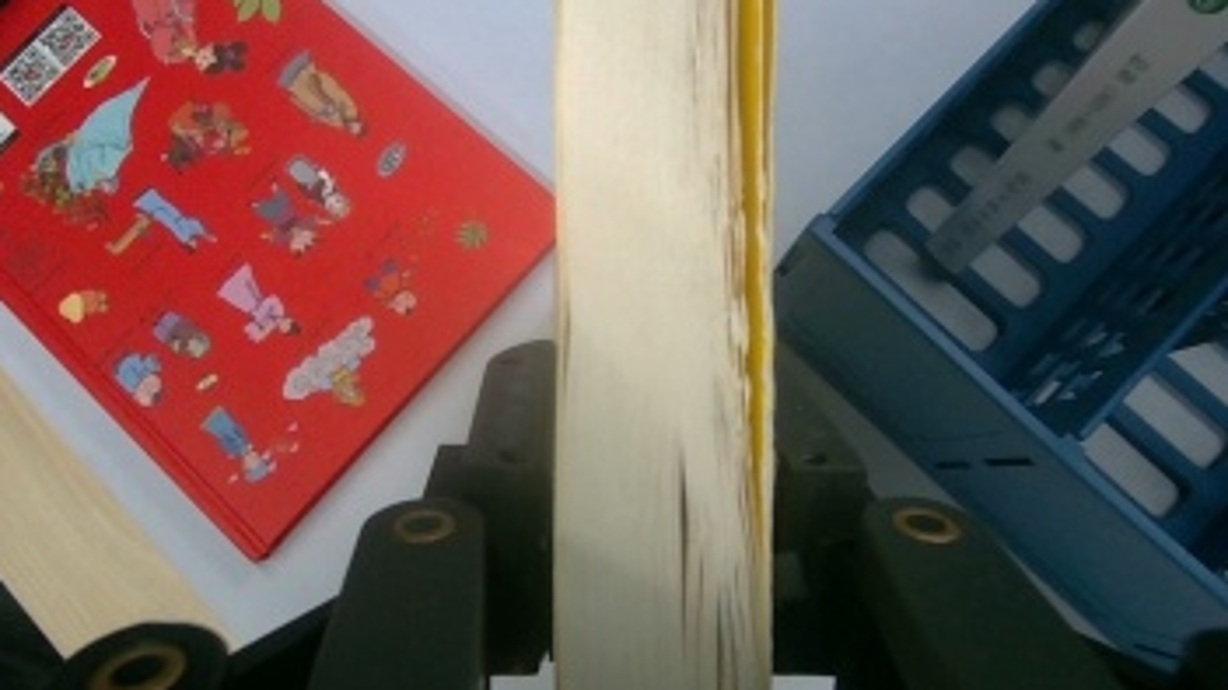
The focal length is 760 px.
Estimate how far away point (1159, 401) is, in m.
0.270
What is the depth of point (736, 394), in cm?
7.0
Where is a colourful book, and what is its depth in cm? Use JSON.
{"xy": [229, 204], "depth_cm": 29.5}
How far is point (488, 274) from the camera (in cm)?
28.5
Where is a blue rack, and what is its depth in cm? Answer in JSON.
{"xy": [1040, 390], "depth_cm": 23.5}
